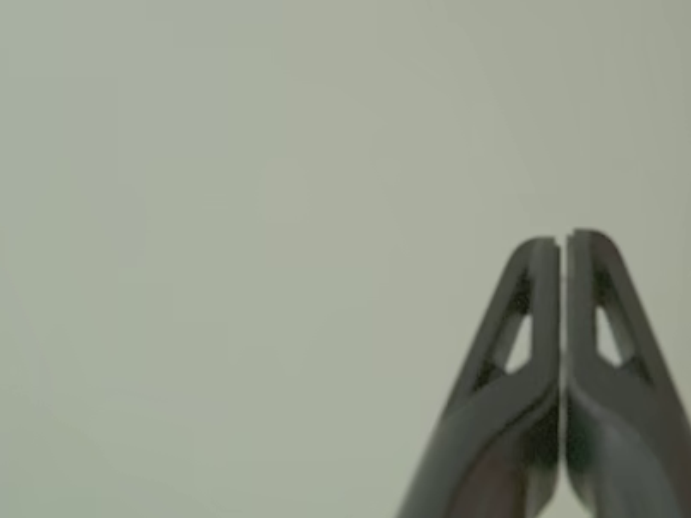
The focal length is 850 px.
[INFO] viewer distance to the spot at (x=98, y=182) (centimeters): 87
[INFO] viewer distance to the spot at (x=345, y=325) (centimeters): 89
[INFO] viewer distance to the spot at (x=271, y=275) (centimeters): 88
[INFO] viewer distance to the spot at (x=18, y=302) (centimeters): 96
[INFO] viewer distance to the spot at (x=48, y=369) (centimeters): 100
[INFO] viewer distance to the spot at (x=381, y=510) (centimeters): 101
